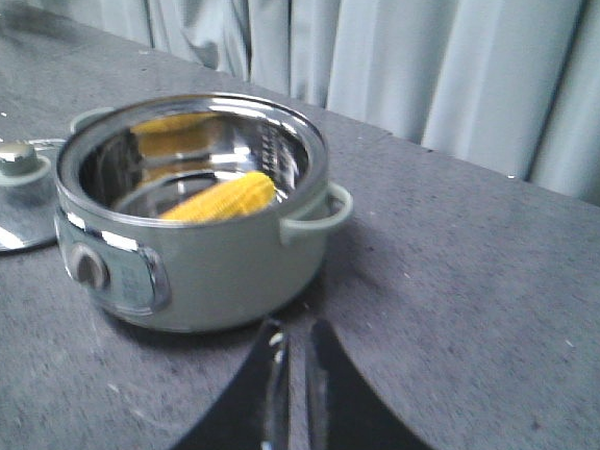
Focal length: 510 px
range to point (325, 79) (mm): 821
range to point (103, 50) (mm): 1030
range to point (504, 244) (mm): 569
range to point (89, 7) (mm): 1137
